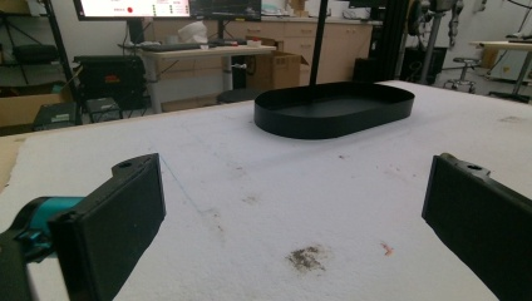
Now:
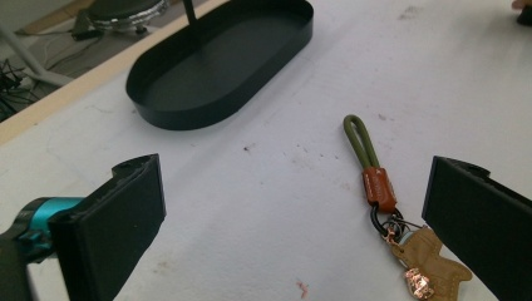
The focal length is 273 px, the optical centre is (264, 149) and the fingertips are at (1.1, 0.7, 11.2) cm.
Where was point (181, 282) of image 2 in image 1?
[265, 212]
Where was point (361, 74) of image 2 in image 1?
[459, 141]
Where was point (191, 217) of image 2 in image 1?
[283, 179]
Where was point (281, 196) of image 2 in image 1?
[371, 188]
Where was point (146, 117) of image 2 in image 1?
[259, 123]
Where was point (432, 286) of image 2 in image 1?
out of view
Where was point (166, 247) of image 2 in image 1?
[257, 190]
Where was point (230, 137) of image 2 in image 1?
[327, 148]
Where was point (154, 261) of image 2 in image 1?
[245, 194]
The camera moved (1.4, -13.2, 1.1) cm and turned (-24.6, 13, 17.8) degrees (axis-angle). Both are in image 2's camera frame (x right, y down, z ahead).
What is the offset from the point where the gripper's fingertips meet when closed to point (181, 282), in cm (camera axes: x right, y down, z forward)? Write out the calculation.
In image 1: (265, 212)
Lens distortion: small
Without the rotation = (265, 212) rotated by (24.6, -13, -17.8) degrees = (203, 101)
Disparity in y = 101 - 282 = -181 px
Pixels from centre = 101 - 149 = -48 px
Depth = (focal length * move down - pixels from centre * move ahead) / disparity = (273 * (-13.2) - (-48) * 1.1) / (-181) = (-3603.6 - (-52.8)) / (-181) = -3550.8 / (-181) = 19.6 cm
Right of the camera: about -6.1 cm
Down from the camera: about 9.7 cm
From the fingertips = (right, down, depth) - fingertips = (-6.1, 9.7, 19.6) - (1.1, 0.7, 11.2) = (-7.2, 9.0, 8.4) cm
Between the fingers? no
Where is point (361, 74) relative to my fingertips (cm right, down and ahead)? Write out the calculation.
In image 1: (459, 141)
Lens distortion: small
Without the rotation = (459, 141) rotated by (24.6, -13, -17.8) degrees = (369, -30)
Disparity in y = -30 - 74 = -104 px
Pixels from centre = -30 - 149 = -179 px
Depth = (focal length * move down - pixels from centre * move ahead) / disparity = (273 * (-13.2) - (-179) * 1.1) / (-104) = (-3603.6 - (-196.9)) / (-104) = -3406.7 / (-104) = 32.8 cm
Right of the camera = (x - centre x) * depth / focal length = (361 - 264) * 32.8 / 273 = 11.7 cm
Down from the camera = (y - centre y) * depth / focal length = (74 - 149) * 32.8 / 273 = -9.0 cm
From the fingertips = (right, down, depth) - fingertips = (11.7, -9.0, 32.8) - (1.1, 0.7, 11.2) = (10.6, -9.7, 21.6) cm
Between the fingers? no
